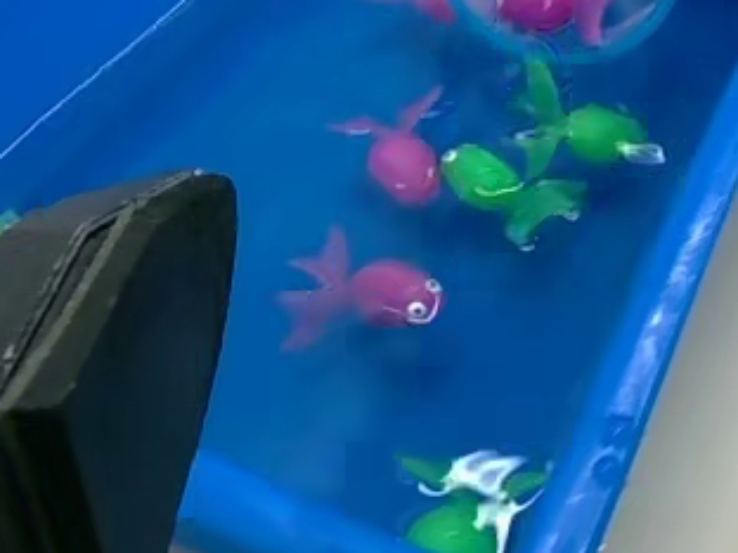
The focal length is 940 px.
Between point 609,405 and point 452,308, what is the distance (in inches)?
3.28

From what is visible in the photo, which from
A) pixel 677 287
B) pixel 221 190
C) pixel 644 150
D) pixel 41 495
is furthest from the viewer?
pixel 644 150

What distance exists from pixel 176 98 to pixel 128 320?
0.231 m

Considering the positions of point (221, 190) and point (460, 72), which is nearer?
point (221, 190)

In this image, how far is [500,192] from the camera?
0.247 metres

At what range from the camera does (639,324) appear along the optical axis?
0.165m

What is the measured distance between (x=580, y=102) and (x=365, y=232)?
7.8 cm

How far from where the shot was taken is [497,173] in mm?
248

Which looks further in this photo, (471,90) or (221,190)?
(471,90)

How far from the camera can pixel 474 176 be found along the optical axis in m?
0.248

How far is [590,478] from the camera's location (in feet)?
0.474

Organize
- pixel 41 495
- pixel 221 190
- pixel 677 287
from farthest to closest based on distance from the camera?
pixel 677 287
pixel 221 190
pixel 41 495

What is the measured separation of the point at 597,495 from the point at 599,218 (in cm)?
11.8

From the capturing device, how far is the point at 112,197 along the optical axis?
0.079 meters

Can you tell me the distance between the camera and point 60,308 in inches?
2.65

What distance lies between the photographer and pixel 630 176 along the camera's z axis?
0.254 meters

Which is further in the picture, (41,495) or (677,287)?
(677,287)

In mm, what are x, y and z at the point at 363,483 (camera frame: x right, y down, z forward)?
(-1, 46, 209)

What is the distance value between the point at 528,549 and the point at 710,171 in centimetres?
9.2

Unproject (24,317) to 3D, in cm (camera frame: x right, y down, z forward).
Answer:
(-2.3, 0.3, 6.6)

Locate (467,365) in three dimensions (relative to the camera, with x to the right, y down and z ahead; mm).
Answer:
(24, 21, 223)

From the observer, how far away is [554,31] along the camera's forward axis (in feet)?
0.869

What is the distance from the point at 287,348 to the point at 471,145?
7.5 centimetres
